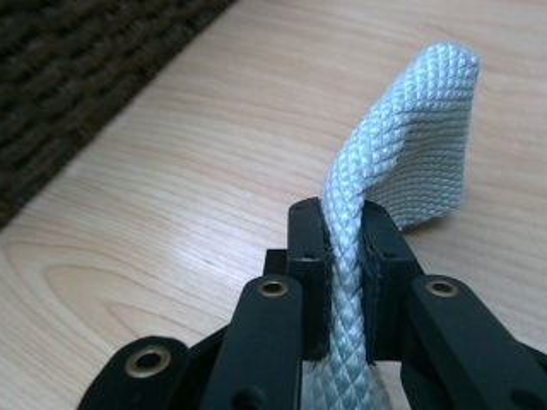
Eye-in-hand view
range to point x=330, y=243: 3 inches
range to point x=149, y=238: 7 inches
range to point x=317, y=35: 9 inches
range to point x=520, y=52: 8 inches
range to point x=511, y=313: 5 inches
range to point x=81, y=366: 6 inches
